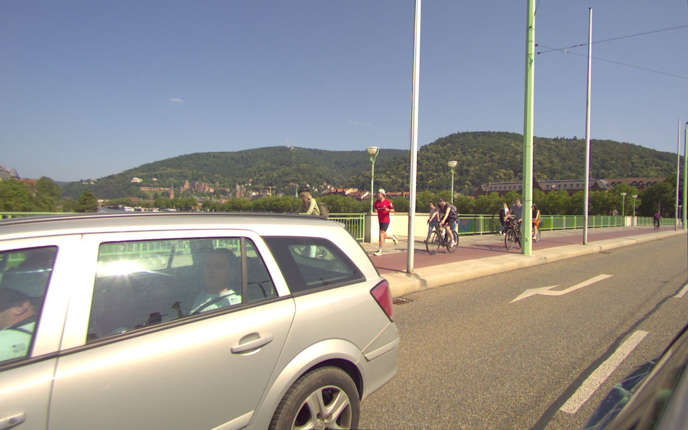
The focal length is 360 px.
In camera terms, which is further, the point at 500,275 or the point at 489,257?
the point at 489,257

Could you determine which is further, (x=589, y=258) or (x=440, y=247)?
(x=589, y=258)

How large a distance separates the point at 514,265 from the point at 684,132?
36.2 m

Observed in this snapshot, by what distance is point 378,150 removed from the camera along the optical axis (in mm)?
13450

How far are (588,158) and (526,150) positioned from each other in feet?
19.7

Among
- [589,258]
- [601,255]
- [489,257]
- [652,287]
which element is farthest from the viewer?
[601,255]

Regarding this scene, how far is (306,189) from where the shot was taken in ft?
24.0

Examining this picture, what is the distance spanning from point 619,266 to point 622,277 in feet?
7.08

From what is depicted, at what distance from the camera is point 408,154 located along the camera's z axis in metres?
7.56

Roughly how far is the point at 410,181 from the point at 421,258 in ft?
9.38

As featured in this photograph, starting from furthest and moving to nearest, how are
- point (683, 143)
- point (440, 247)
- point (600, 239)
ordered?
point (683, 143)
point (600, 239)
point (440, 247)

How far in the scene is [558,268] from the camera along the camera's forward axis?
381 inches

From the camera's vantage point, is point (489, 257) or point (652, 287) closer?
point (652, 287)

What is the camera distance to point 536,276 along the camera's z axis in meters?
8.48

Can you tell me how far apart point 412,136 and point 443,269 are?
2.96 meters

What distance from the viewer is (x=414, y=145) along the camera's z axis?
7.62m

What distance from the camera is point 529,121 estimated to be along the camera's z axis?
1145cm

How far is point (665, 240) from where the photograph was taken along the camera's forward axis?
66.2ft

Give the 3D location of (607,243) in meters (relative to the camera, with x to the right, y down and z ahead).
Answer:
(11.75, 1.38, 15.56)

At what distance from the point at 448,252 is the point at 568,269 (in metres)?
3.14

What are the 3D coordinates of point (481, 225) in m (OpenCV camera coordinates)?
(7.47, 0.71, 18.66)

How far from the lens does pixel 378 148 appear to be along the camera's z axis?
13.3 m

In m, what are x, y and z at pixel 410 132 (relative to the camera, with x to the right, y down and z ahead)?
(1.53, -1.62, 7.65)
